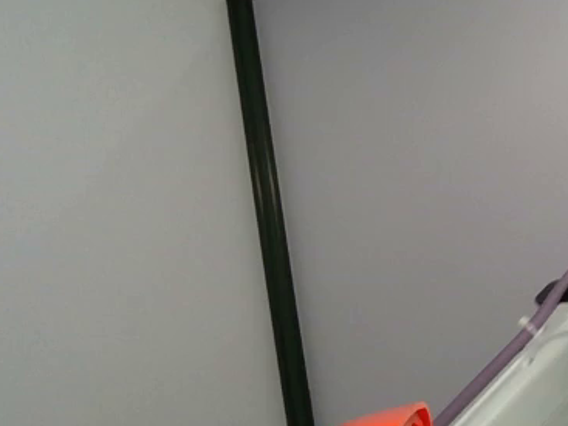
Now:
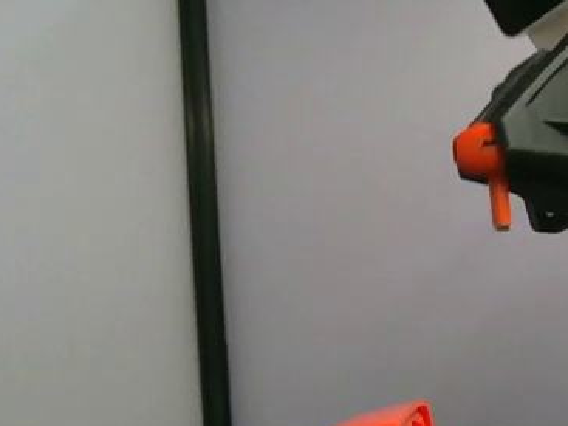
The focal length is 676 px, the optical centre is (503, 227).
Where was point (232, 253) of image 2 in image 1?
[306, 304]
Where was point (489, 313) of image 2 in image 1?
hidden
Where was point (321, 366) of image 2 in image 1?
[393, 400]
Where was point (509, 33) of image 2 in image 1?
moved
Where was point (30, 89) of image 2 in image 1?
[122, 180]
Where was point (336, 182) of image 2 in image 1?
[391, 230]
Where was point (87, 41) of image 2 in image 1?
[165, 132]
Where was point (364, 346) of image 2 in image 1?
[430, 378]
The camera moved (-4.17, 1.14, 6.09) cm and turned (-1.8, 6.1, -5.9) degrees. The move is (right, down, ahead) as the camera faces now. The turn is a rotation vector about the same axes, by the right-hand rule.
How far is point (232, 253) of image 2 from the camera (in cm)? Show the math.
Match in image 1: (306, 304)
Lens distortion: small
With the camera's turn undone = (306, 304) rotated by (1.8, -6.1, 5.9) degrees = (220, 260)
Parallax in x = 220 - 232 = -12 px
Pixels from centre = 220 - 503 = -283 px
Depth = (focal length × move right - pixels from centre × move ahead) / parallax = (676 × (-4.17) - (-283) × 6.09) / (-12) = (-2818.92 - (-1723.47)) / (-12) = -1095.45 / (-12) = 91.3 cm
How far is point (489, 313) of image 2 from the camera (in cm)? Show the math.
Match in image 1: hidden, so can't triangulate
Estimated depth ≈ 82.2 cm
